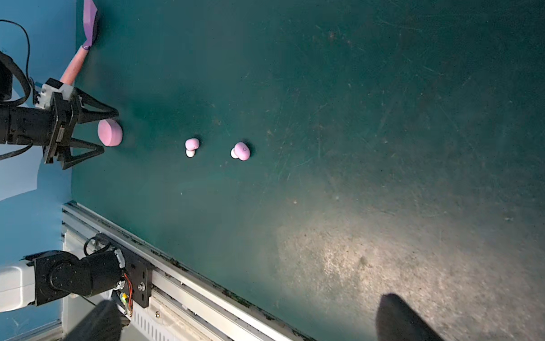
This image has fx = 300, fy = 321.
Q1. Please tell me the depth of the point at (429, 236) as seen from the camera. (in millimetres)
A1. The point at (429, 236) sits about 263 mm away.

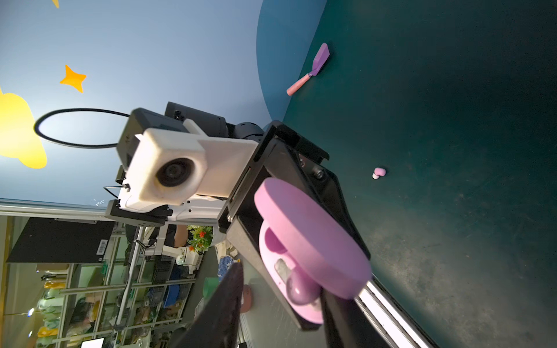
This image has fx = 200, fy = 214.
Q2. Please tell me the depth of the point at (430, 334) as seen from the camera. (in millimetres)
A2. The point at (430, 334) sits about 289 mm away.

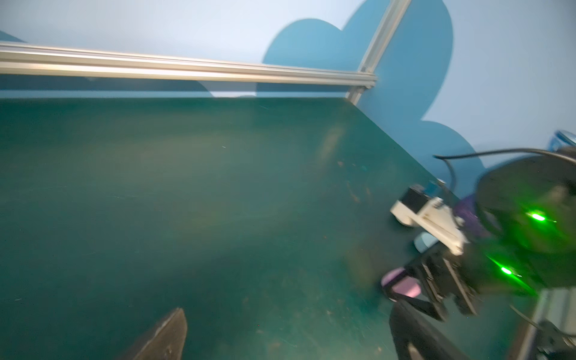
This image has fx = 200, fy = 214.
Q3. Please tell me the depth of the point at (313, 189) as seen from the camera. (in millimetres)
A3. The point at (313, 189) sits about 419 mm away.

